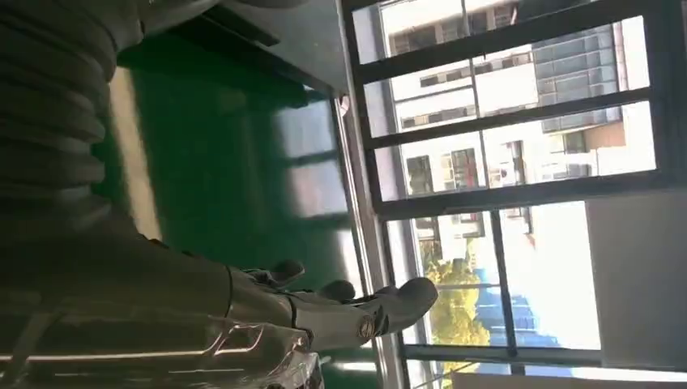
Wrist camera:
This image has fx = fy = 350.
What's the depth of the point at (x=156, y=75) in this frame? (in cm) 36.1
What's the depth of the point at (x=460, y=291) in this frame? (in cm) 285.7
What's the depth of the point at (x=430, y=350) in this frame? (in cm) 284.5
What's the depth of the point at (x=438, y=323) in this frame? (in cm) 294.8
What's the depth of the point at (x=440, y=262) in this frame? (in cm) 292.9
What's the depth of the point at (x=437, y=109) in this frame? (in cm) 290.4
